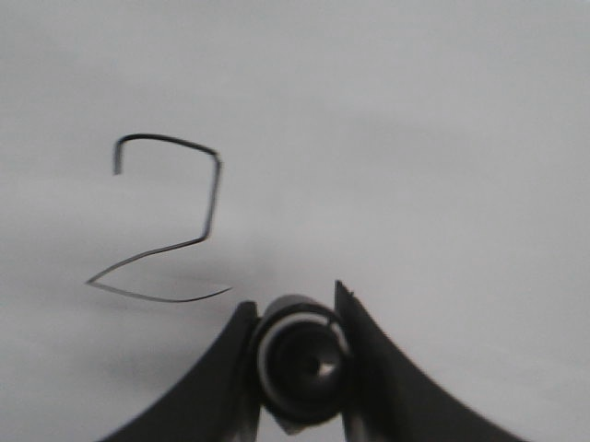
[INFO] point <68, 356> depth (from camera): 0.233 m
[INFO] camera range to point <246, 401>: 0.071 m
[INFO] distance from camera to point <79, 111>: 0.222 m
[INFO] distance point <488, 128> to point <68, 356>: 0.248 m
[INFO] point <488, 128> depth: 0.244 m
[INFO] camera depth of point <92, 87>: 0.223 m
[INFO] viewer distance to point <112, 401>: 0.232 m
